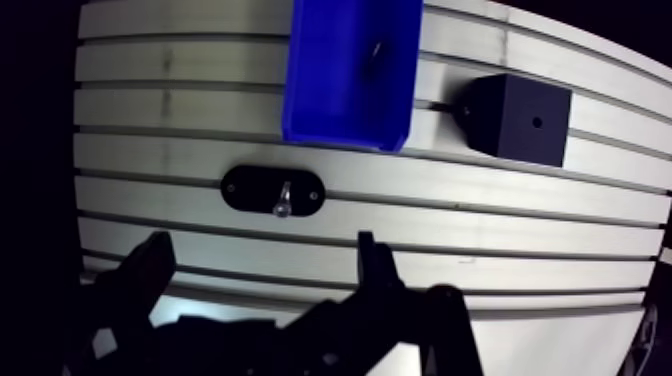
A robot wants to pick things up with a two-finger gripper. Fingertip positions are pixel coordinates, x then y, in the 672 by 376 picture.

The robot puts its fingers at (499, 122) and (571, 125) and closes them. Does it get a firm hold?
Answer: No

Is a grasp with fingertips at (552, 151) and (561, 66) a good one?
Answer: No

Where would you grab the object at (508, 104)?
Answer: [[506, 164], [518, 72]]

